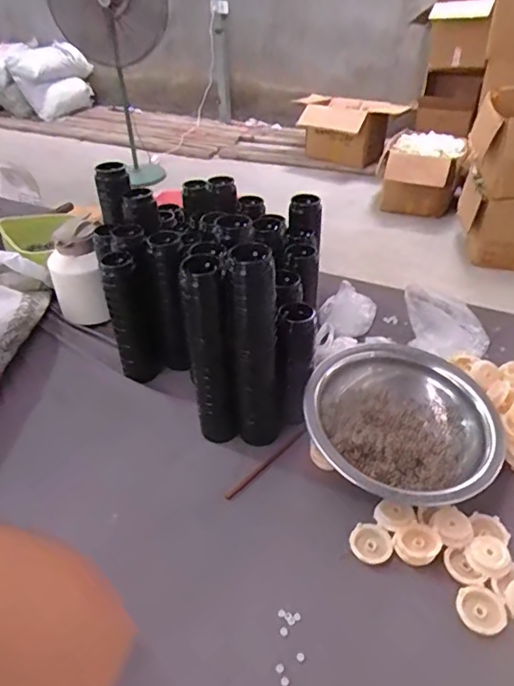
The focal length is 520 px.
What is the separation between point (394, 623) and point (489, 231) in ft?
7.80

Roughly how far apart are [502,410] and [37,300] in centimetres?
107.3

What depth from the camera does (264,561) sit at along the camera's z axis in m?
0.75

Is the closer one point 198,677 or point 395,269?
point 198,677

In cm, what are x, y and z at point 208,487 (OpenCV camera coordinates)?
(-8.1, 24.1, 86.4)

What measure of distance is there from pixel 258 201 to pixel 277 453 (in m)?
0.57

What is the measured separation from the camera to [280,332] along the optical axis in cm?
82.8

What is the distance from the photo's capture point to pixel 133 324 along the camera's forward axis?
40.22 inches

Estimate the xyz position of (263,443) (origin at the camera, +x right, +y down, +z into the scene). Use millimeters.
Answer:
(12, 179, 924)

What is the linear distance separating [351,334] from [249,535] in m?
0.50

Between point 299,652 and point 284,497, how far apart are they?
0.757 ft

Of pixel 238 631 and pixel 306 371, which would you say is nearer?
pixel 238 631

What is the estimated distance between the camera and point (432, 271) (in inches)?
109.57

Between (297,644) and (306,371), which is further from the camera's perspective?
(306,371)

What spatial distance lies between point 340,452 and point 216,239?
394 millimetres

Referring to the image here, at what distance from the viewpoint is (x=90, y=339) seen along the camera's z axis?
125.1 cm

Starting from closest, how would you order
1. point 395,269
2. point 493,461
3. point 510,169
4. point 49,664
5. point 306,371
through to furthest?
point 49,664, point 493,461, point 306,371, point 510,169, point 395,269

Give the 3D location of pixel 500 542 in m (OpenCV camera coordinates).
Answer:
(0.339, 0.278, 0.723)

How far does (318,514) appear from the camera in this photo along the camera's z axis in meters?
0.79

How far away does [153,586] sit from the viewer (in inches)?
27.99

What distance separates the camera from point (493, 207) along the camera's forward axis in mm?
2516

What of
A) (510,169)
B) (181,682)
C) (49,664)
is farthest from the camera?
(510,169)

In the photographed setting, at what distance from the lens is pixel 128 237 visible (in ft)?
3.22
